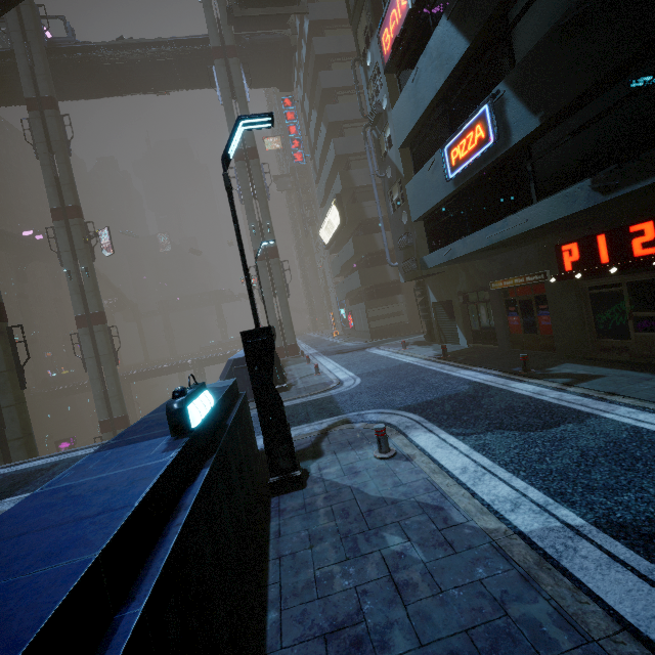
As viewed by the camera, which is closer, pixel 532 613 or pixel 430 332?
pixel 532 613

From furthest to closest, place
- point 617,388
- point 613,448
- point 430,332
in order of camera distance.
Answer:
point 430,332 → point 617,388 → point 613,448

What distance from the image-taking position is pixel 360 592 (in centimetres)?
356

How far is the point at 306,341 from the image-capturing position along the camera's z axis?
153ft

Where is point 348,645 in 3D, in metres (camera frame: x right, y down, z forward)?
(0.19, 2.93, 3.02)

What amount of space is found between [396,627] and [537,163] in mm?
8984

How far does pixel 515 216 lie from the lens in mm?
8023

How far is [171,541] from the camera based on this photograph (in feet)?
7.70

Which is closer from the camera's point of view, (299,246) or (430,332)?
(430,332)

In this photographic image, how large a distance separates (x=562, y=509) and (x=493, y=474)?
3.65ft

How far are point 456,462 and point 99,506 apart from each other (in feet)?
17.7

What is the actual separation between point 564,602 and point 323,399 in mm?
9379

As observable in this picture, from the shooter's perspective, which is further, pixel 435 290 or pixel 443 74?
pixel 435 290

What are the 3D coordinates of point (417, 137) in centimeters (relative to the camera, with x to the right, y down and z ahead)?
(338, -717, 1237)

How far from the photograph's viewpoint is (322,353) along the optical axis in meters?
27.2

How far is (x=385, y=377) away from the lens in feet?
45.2

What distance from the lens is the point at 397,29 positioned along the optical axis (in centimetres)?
1147

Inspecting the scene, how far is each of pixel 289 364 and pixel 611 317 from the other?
61.2ft

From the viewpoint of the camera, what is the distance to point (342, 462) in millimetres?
6742

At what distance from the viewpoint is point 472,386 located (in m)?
10.1

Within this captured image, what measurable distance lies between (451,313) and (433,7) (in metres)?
12.4

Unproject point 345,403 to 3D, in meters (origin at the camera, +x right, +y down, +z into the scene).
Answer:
(0.60, 2.56, 10.98)

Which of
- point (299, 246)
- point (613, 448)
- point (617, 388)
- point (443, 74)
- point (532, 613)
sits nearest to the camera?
point (532, 613)
